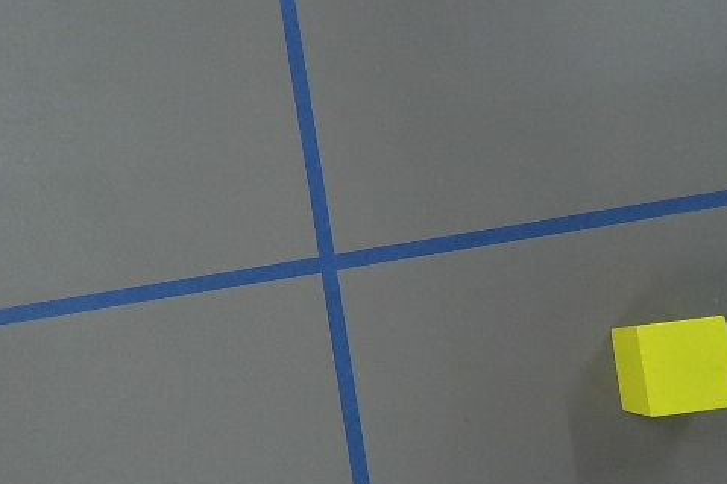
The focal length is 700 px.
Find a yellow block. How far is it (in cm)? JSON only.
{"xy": [676, 366], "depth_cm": 37.8}
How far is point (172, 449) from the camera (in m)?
0.427
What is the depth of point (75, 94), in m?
0.451
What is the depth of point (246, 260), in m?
0.438
